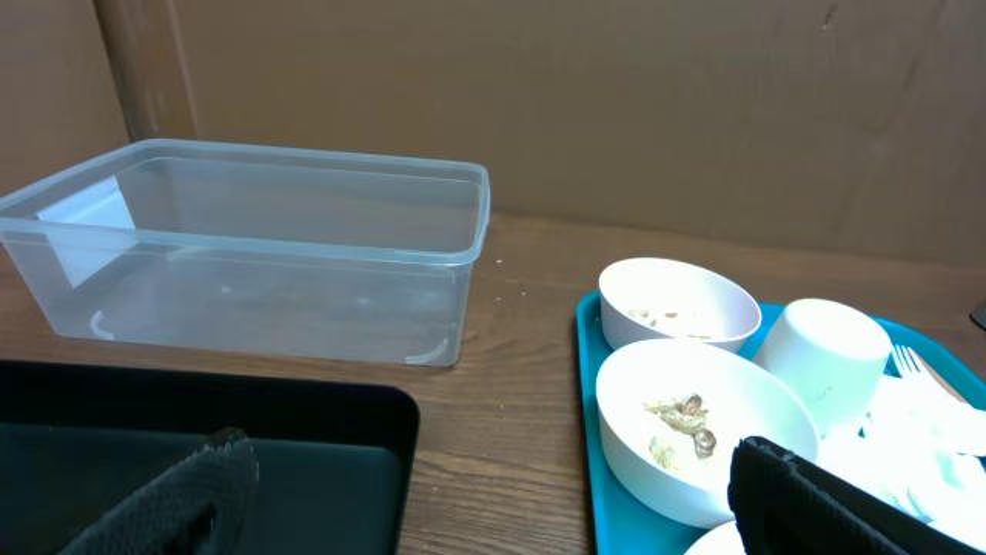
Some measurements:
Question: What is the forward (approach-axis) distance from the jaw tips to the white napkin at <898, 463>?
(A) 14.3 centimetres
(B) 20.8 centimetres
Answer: (A) 14.3 centimetres

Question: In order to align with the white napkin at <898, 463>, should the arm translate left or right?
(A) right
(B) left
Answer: (A) right

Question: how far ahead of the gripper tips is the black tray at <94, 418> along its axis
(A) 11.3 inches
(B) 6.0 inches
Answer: (B) 6.0 inches

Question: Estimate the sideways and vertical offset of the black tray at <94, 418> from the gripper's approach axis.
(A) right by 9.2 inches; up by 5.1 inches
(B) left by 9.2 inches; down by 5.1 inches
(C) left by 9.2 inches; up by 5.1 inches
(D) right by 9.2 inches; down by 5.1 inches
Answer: (B) left by 9.2 inches; down by 5.1 inches

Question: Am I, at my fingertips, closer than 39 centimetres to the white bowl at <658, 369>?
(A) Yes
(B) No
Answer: (A) Yes

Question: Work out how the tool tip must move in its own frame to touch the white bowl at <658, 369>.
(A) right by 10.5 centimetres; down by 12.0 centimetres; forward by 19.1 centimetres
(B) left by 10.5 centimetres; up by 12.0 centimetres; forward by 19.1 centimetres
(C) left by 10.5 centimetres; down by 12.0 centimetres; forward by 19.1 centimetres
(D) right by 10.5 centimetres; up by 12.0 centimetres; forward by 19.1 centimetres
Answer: (A) right by 10.5 centimetres; down by 12.0 centimetres; forward by 19.1 centimetres

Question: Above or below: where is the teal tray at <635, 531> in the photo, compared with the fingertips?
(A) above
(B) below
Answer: (B) below

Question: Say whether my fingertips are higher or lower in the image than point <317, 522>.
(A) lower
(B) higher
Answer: (B) higher

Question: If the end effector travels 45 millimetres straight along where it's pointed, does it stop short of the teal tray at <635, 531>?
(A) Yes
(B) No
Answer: (A) Yes

